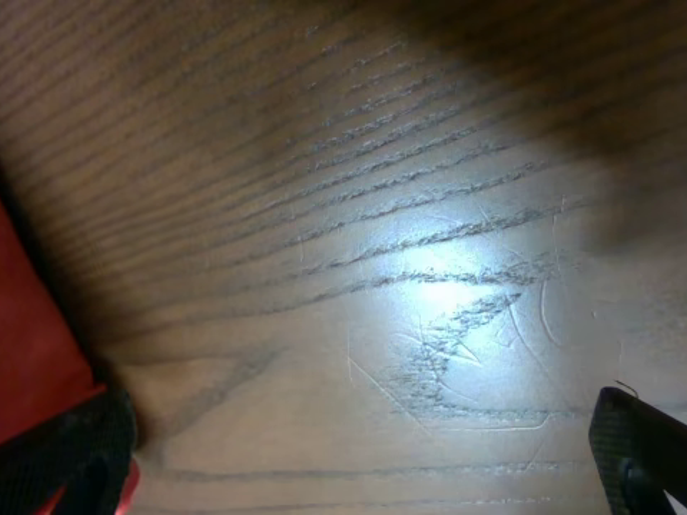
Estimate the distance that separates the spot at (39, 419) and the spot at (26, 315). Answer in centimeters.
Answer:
It comes to 3.9 cm.
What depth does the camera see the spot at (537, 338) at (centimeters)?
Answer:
13.3 cm from the camera.
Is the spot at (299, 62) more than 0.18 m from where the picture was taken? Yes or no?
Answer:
no
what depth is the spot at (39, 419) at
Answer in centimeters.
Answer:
Roughly 17.1 cm.
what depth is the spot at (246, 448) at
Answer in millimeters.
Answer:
Roughly 193 mm.
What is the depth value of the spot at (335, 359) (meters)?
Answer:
The spot at (335, 359) sits about 0.157 m away.
